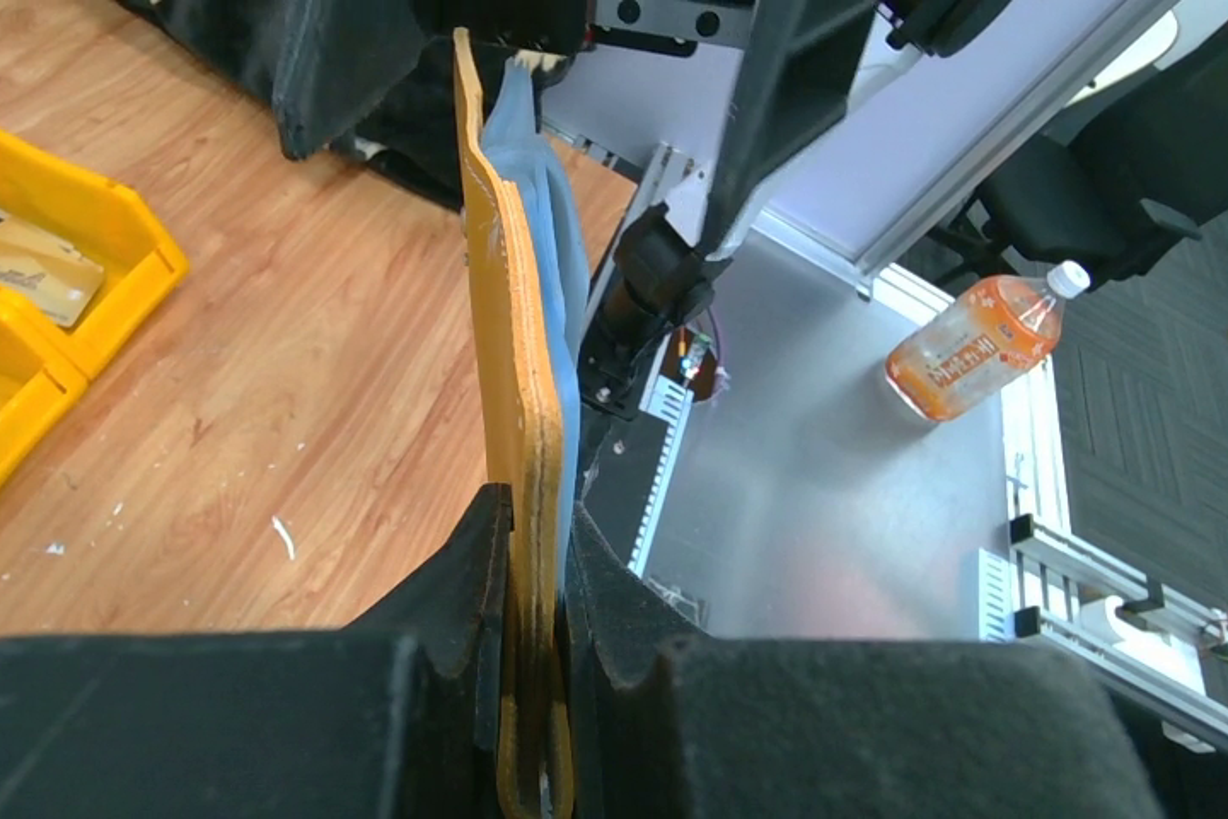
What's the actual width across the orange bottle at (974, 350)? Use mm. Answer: 96
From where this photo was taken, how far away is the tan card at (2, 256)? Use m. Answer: 0.521
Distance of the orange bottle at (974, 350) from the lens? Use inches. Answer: 28.3
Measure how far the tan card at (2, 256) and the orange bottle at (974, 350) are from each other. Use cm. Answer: 83.6
